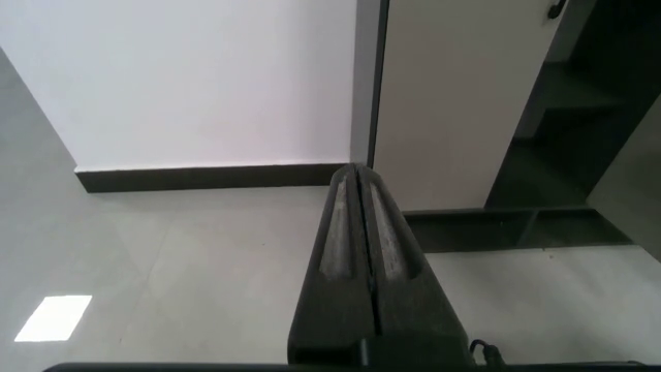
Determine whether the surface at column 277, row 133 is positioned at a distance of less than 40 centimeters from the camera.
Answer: Nope
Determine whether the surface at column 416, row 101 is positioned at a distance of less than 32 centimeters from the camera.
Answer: Nope
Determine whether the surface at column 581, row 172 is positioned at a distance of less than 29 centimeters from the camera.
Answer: Nope
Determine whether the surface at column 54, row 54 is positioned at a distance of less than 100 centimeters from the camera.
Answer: Yep
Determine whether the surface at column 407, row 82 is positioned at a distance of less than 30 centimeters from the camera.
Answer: Nope
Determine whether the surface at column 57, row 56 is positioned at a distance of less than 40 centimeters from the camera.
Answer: Nope
